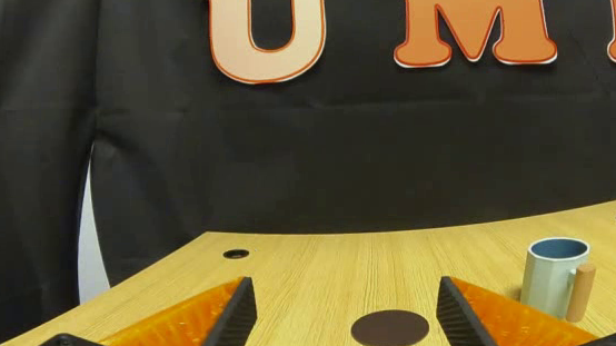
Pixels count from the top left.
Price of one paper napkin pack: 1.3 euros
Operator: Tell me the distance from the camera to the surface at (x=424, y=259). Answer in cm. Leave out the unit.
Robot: 30.6
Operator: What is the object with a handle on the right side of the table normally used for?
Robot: It is normally used for drinking hot drinks such as coffee or tea.
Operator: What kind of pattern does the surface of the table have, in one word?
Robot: Woodgrain
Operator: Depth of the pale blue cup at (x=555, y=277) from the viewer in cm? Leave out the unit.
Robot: 16.7
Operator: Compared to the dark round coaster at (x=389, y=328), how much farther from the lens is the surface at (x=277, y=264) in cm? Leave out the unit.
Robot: 11.5
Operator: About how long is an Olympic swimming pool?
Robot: 50 metres
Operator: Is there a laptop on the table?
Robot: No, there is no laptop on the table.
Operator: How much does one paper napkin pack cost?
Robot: One paper napkin pack costs 1.3 euros.
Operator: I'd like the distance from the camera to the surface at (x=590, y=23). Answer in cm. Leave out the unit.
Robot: 27.1
